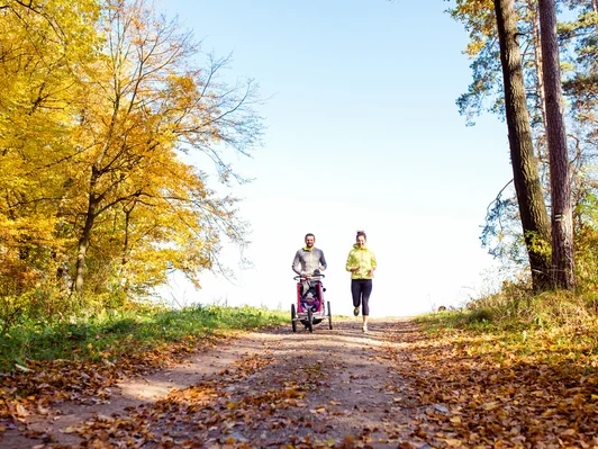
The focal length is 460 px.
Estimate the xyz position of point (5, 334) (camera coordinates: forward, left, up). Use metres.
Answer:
(6.90, 4.32, -1.62)

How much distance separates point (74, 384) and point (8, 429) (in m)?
1.38

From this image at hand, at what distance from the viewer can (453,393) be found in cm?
535

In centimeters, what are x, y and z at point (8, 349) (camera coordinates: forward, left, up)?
(627, 388, -167)

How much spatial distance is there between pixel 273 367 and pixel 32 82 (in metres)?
13.3

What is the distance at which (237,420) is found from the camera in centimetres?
457

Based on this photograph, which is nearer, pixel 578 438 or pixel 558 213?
pixel 578 438

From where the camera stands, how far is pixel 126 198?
51.5 ft

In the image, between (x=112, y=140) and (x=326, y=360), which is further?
(x=112, y=140)

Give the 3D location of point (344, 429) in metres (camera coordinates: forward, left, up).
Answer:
(4.21, -0.42, -1.87)

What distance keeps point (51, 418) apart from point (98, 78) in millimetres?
13162

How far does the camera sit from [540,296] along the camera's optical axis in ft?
27.8

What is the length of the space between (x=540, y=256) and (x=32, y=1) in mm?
11689

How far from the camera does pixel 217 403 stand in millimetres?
5244

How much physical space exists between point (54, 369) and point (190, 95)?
36.1 ft

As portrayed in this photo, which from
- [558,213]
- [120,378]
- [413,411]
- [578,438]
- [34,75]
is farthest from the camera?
[34,75]

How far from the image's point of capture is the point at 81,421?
15.3 feet

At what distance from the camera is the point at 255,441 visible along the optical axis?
13.2ft

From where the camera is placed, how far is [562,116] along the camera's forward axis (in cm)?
913

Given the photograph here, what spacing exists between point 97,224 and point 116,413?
15348 mm

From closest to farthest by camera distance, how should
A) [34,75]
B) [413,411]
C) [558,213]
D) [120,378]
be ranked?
[413,411] → [120,378] → [558,213] → [34,75]

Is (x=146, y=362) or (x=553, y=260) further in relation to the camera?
(x=553, y=260)

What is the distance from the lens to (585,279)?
27.6 ft
